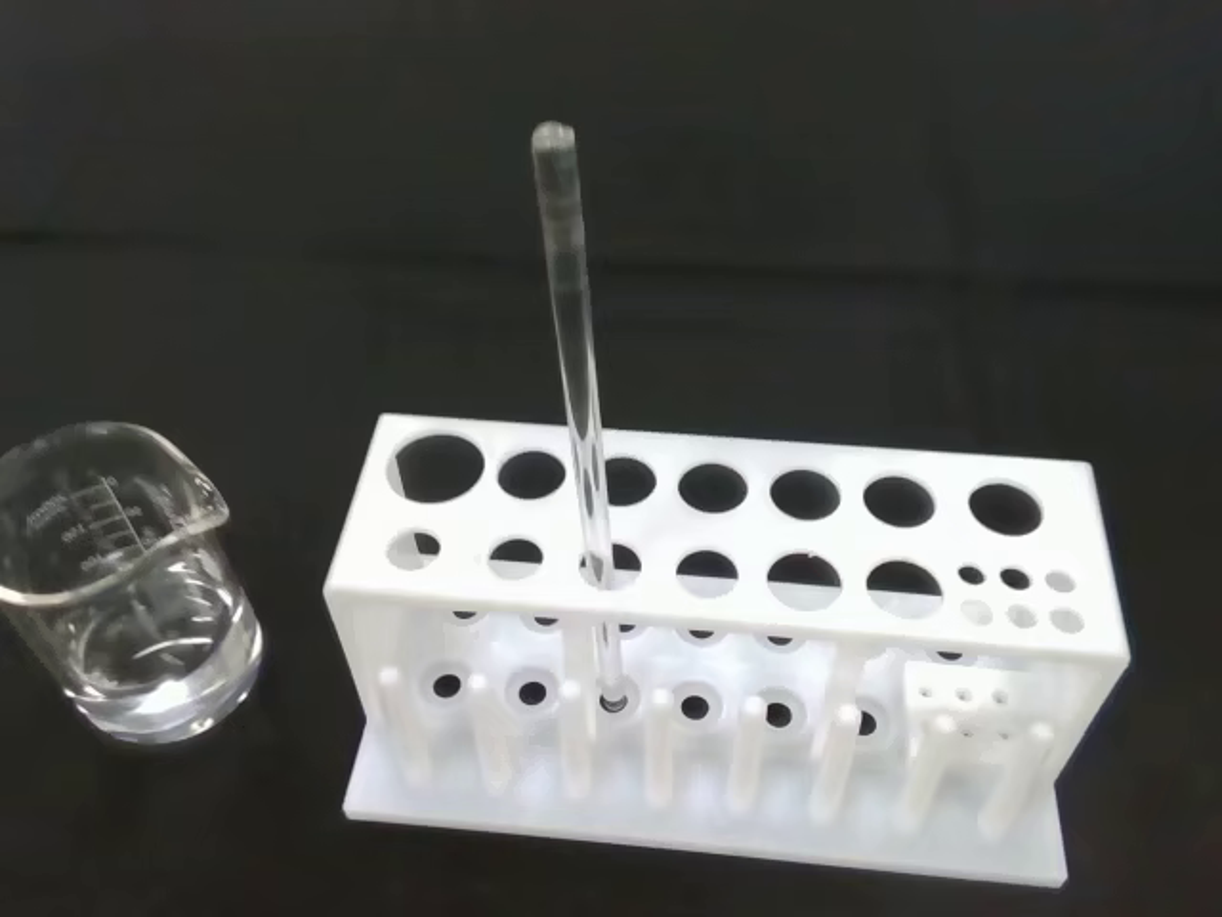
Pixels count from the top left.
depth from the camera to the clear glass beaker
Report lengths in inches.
13.0 inches
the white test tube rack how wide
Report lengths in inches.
5.1 inches
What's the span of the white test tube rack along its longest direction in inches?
8.9 inches
